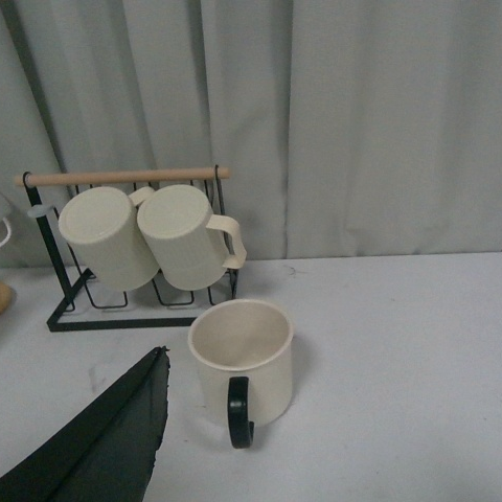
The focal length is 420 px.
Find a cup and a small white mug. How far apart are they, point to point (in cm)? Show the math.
Cup: pixel (97, 220), depth ≈ 41.3 cm
Small white mug: pixel (240, 342), depth ≈ 43.6 cm
Difference in the image plane ≈ 18.8 cm
Depth difference = 43.6 - 41.3 = 2.3 cm
Total distance = √(difference in the image plane² + depth difference²) = √(18.8² + 2.3²) = 18.9 cm
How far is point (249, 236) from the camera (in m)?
0.607
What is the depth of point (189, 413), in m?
0.397
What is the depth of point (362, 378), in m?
0.432
